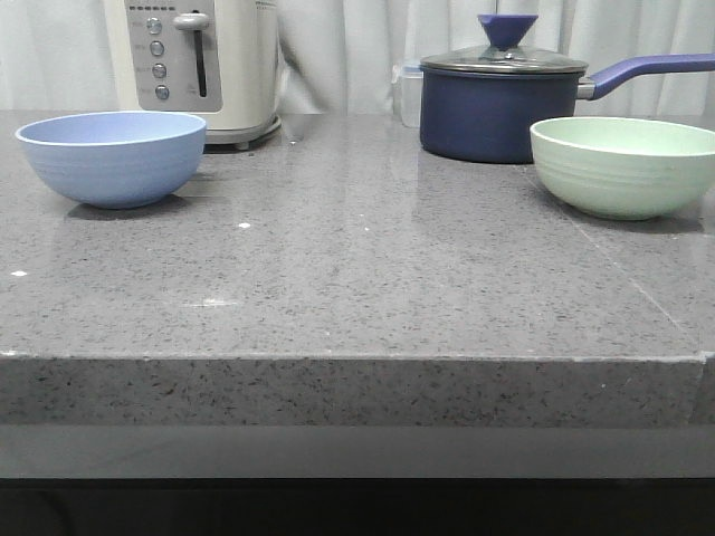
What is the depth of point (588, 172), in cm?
36.6
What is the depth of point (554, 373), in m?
0.25
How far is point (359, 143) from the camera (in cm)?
84.1
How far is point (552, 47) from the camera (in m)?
0.82
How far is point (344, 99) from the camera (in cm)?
86.0
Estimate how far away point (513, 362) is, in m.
0.24
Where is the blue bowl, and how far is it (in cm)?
(110, 160), 37.1 cm
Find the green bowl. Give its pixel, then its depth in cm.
(611, 168), 35.5 cm
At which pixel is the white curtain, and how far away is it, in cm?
(335, 56), 83.7 cm
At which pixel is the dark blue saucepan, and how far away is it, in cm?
(470, 117), 53.3 cm
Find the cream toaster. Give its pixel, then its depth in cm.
(213, 63), 54.3 cm
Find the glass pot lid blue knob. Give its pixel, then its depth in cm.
(507, 30), 55.1 cm
